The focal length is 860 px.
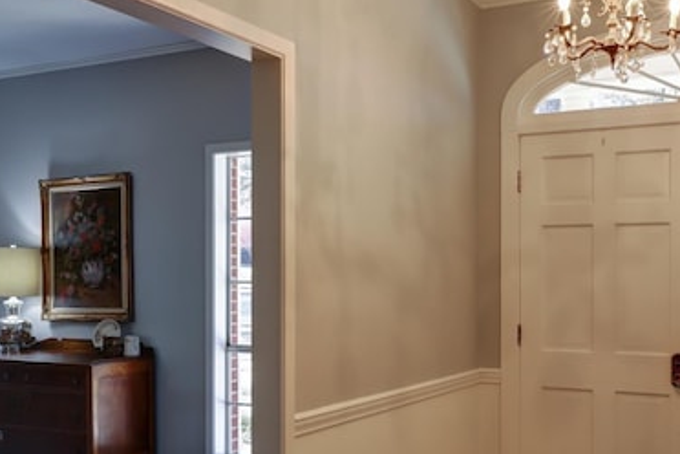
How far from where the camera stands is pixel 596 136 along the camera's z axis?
4.11 meters

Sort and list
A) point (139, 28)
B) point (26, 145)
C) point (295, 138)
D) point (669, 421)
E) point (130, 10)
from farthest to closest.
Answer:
point (26, 145), point (139, 28), point (669, 421), point (295, 138), point (130, 10)

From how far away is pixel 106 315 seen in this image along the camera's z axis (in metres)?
5.54

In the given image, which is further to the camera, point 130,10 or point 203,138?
point 203,138

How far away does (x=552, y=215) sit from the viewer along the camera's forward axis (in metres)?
4.19

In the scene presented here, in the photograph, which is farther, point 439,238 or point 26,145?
point 26,145

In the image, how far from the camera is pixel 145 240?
546 cm

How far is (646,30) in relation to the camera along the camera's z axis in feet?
7.93

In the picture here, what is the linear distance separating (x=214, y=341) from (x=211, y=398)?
0.34 metres

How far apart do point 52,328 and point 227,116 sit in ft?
6.30

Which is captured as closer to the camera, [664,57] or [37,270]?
[664,57]

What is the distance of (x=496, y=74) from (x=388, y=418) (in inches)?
75.4

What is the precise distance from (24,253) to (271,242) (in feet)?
11.1

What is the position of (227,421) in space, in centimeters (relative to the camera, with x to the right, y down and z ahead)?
(-68, 119, 521)

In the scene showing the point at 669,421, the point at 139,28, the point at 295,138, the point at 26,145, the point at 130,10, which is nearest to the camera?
the point at 130,10

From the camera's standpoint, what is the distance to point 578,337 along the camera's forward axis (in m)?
4.11

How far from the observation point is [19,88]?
6061 millimetres

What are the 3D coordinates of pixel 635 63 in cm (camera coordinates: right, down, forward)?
(87, -48, 251)

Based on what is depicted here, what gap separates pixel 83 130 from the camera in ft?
18.8

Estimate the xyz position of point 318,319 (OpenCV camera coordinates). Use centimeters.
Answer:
(-7, 33, 303)

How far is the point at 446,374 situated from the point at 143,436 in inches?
87.3

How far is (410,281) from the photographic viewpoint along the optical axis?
3680 mm

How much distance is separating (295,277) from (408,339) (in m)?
0.93
